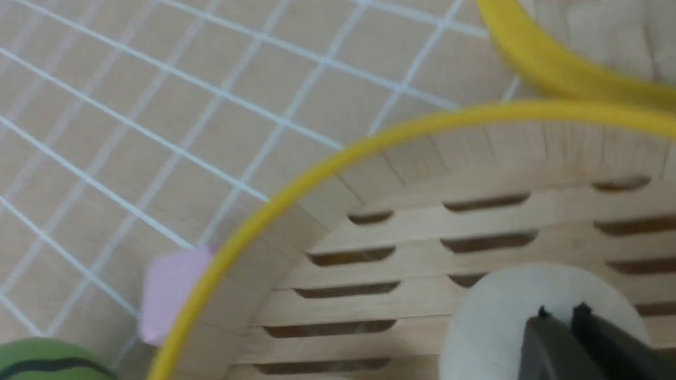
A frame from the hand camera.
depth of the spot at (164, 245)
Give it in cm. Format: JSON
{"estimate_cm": 31.2}

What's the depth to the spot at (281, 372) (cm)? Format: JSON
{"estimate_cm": 23.5}

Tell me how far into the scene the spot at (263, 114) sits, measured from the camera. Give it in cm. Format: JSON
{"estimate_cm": 33.2}

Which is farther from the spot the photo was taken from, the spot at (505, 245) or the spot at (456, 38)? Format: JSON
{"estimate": "spot at (456, 38)"}

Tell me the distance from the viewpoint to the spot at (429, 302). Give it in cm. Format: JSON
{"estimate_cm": 22.3}

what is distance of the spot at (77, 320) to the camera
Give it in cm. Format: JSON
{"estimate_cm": 30.7}

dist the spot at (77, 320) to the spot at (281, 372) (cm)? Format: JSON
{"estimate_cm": 13.6}

